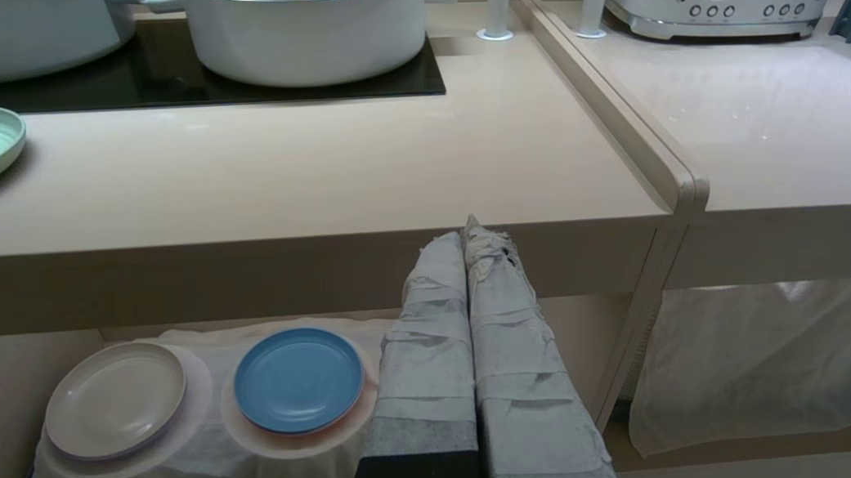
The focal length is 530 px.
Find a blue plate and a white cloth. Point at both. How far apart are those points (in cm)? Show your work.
Blue plate: at (300, 371), depth ≈ 80.6 cm
White cloth: at (783, 359), depth ≈ 77.1 cm
Difference in the image plane ≈ 72.5 cm
Depth difference = 80.6 - 77.1 = 3.5 cm
Straight-line distance = sqrt(difference in the image plane^2 + depth difference^2) = sqrt(72.5^2 + 3.5^2) = 72.6 cm
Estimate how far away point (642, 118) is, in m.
0.521
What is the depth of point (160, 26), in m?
0.795
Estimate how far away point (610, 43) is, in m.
0.765
